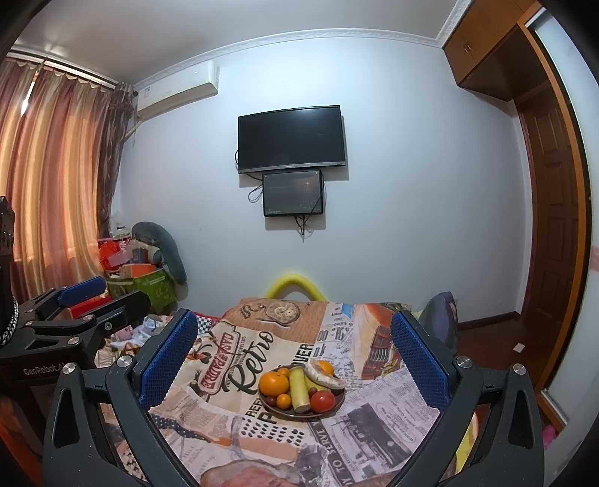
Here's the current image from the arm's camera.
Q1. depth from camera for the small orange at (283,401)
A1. roughly 15.6 in

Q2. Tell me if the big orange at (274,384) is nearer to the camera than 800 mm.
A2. yes

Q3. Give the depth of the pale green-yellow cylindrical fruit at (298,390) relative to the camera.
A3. roughly 16.3 in

